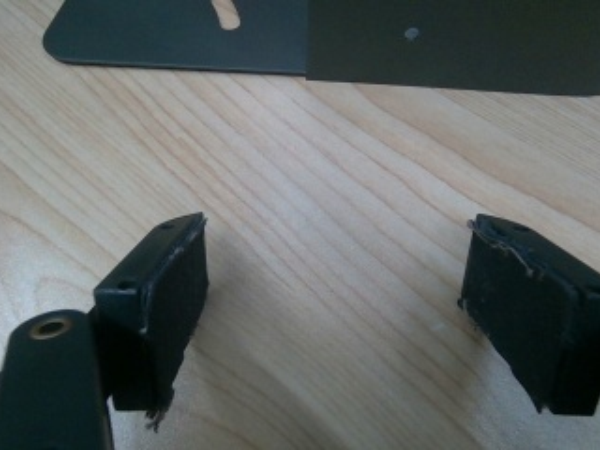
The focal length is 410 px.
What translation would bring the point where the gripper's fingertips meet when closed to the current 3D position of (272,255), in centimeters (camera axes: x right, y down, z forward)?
(-1.5, 0.2, -0.1)

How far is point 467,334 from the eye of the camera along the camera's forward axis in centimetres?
10.1

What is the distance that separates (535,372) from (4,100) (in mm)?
172

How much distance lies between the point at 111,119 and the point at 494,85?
130 mm

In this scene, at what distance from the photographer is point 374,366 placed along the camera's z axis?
0.097 m

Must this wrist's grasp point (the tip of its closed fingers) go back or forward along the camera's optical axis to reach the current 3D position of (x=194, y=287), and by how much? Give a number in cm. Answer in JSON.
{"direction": "back", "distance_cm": 2.9}

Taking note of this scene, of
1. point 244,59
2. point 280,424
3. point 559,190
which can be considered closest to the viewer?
point 280,424

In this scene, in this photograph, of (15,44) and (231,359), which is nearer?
(231,359)

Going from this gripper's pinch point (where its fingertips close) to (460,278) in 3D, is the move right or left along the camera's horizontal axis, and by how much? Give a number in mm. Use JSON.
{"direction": "right", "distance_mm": 35}

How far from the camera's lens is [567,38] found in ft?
0.407

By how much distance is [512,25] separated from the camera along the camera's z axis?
0.399 ft

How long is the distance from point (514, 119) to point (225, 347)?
116 mm

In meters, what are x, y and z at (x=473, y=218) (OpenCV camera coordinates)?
(0.050, -0.002, 0.117)

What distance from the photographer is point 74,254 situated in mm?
111

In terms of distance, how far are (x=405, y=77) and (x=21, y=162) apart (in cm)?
12.8

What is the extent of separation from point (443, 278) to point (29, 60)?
16.2 centimetres

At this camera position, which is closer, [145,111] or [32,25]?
[145,111]

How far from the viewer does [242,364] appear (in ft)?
0.318

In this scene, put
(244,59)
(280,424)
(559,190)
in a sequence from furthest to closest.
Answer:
(244,59) → (559,190) → (280,424)

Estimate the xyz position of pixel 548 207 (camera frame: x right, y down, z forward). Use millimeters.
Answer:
(72, -5, 119)

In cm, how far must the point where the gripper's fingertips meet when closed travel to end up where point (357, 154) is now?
3.4

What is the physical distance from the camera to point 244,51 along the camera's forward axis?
14.9cm

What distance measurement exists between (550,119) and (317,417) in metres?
0.120

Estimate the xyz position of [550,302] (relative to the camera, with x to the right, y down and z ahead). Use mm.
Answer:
(39, 12, 63)

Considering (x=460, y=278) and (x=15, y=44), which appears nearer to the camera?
(x=460, y=278)

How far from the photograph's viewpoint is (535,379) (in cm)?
6.7

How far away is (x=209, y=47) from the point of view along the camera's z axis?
0.150 m
